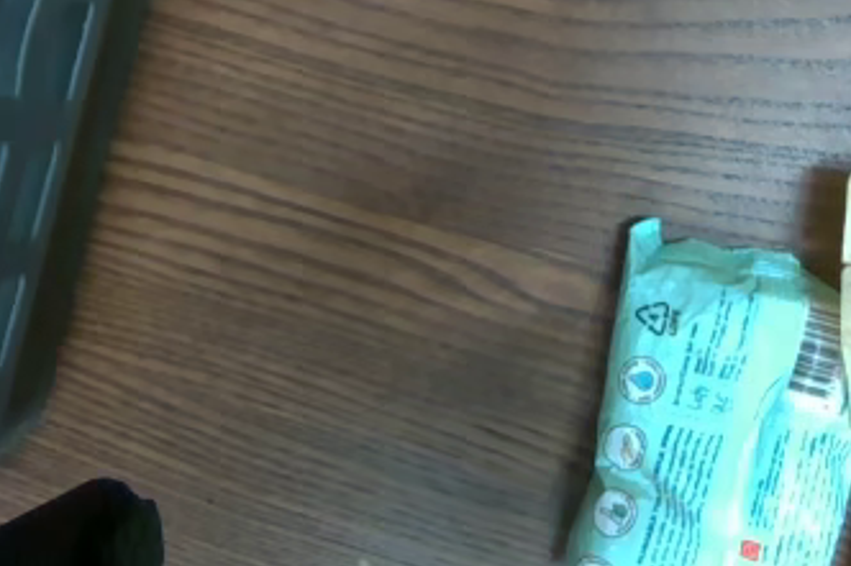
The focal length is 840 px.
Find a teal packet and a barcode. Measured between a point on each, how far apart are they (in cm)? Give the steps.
Teal packet: pixel (711, 518), depth ≈ 22.6 cm
Barcode: pixel (818, 382), depth ≈ 22.7 cm
Difference across the image ≈ 4.7 cm
Depth difference = 22.7 - 22.6 = 0.1 cm
Distance = sqrt(difference across the image^2 + depth difference^2) = sqrt(4.7^2 + 0.1^2) = 4.7 cm
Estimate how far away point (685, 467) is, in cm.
22.6
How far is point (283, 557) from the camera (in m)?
0.265
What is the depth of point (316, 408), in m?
0.260
